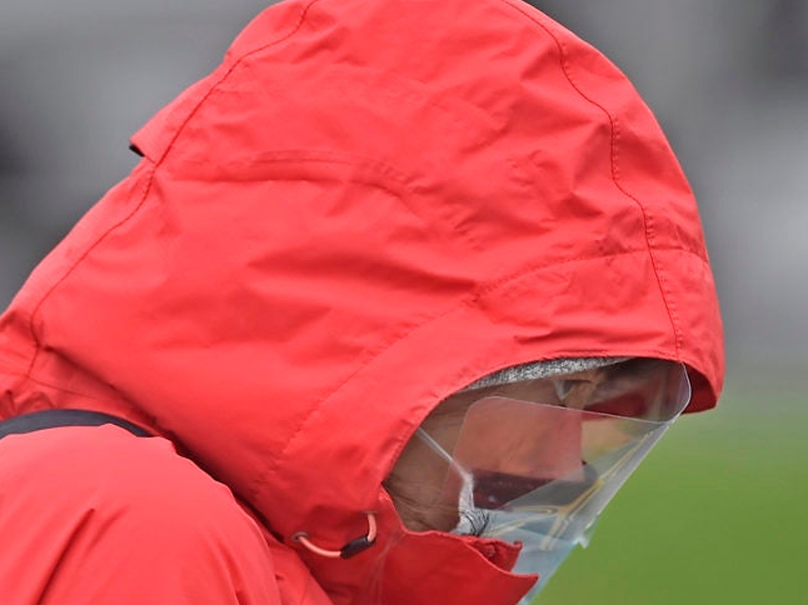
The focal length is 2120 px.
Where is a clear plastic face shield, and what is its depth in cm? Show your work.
Pixel: (535, 456)
Opposite edges: (400, 514), (688, 391)
Apparent span = sqrt((688 - 400)^2 + (514 - 391)^2) = 313 px
Real span: about 16.0 cm
Distance from the camera = focal length * real span / apparent span = 2120 * 16.0 / 313 = 108.4 cm
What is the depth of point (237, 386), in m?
0.969
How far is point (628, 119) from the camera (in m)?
1.065
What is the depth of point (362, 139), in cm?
100.5
